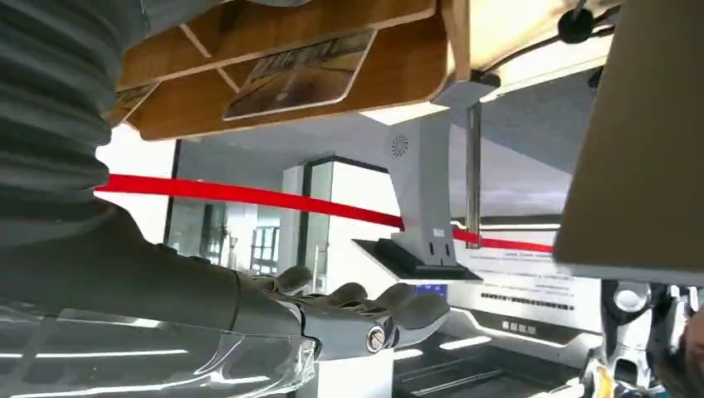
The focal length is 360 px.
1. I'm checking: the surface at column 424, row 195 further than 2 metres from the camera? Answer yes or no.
No
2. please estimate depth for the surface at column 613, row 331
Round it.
1.5 metres
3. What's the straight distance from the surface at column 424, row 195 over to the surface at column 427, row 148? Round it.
0.2 metres
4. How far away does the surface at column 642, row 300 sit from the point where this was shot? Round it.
1.4 metres
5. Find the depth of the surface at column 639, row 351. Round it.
1.4 metres
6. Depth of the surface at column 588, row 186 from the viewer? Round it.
0.1 metres
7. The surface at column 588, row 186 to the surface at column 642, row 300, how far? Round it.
1.7 metres
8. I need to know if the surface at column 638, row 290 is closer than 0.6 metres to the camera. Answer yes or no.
No
